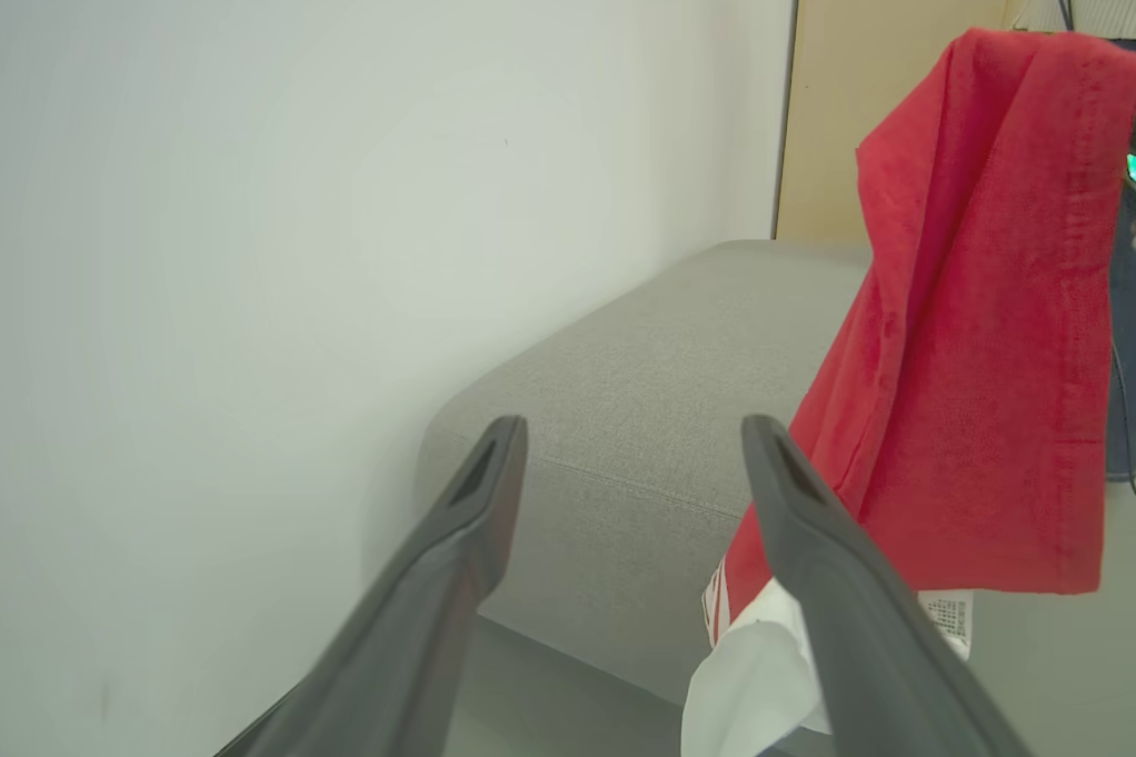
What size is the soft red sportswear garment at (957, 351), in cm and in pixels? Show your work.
True size ≈ 23.3 cm
Endpoints: (938, 588), (984, 30)
Apparent size = sqrt((984 - 938)^2 + (588 - 30)^2) = 560 px
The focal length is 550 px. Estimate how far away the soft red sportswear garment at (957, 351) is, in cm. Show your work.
Distance from the camera = focal length * true size / apparent size = 550 * 23.3 / 560 = 22.9 cm
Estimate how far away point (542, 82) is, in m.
0.738
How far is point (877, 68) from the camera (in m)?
1.580
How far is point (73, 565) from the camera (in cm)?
39.1
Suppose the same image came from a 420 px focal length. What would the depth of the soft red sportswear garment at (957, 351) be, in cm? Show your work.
Distance from the camera = focal length * true size / apparent size = 420 * 23.3 / 560 = 17.5 cm
